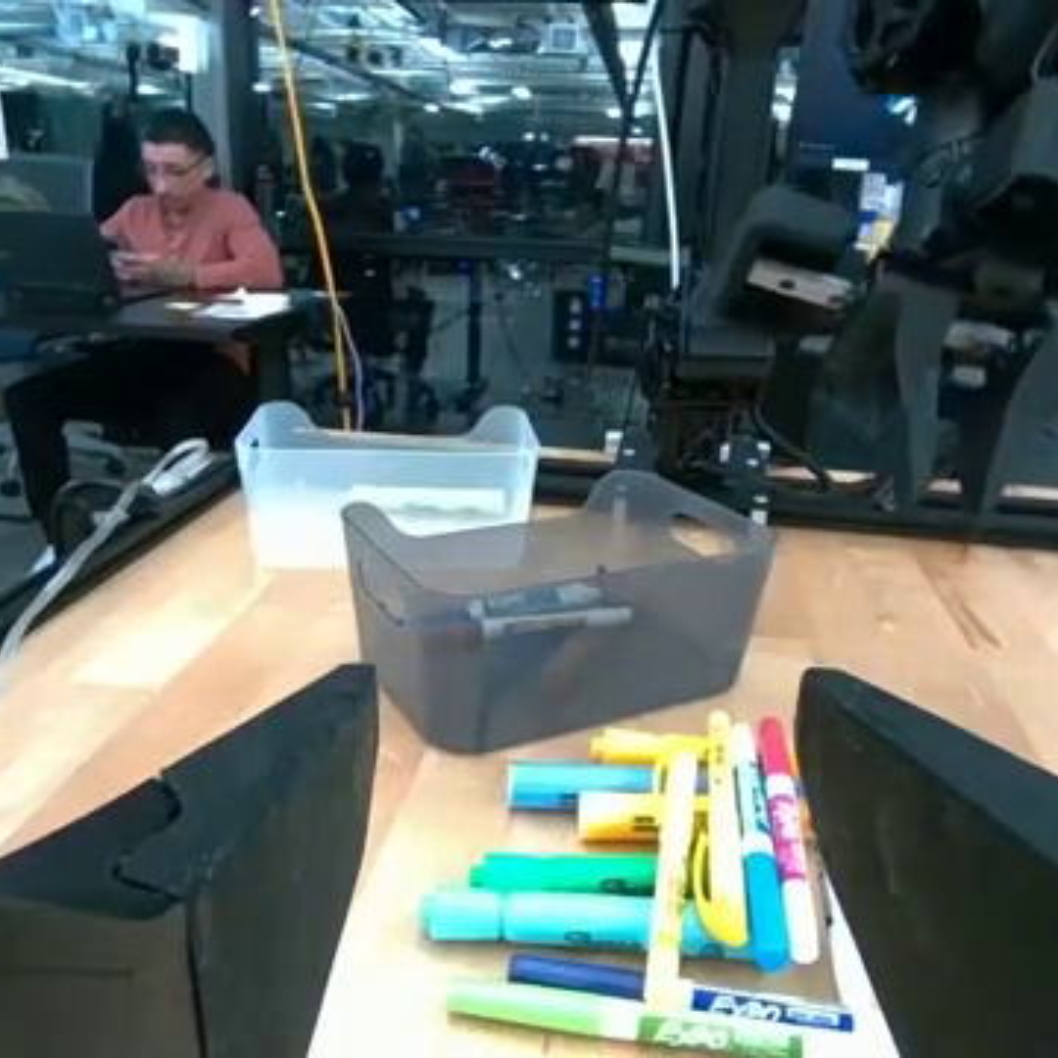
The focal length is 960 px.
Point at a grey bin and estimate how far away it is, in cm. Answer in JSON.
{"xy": [633, 574], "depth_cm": 42.6}
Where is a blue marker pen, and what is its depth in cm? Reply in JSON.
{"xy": [562, 921], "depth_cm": 31.3}
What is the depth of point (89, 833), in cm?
6.5
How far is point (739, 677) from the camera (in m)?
0.510
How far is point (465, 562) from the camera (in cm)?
53.4
